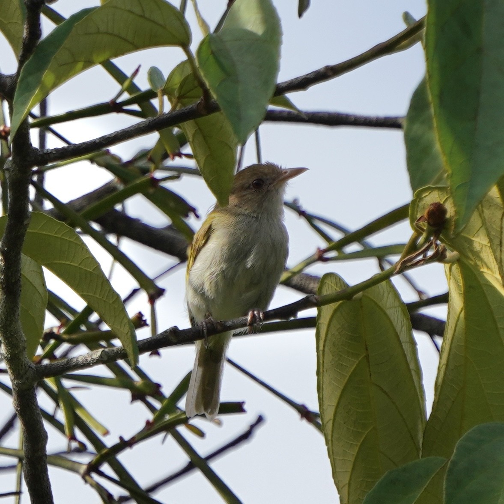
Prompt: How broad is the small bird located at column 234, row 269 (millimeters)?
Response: 39 mm

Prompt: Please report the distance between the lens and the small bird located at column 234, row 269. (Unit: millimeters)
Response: 444 mm

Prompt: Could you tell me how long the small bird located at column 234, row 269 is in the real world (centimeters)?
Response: 11.3 cm

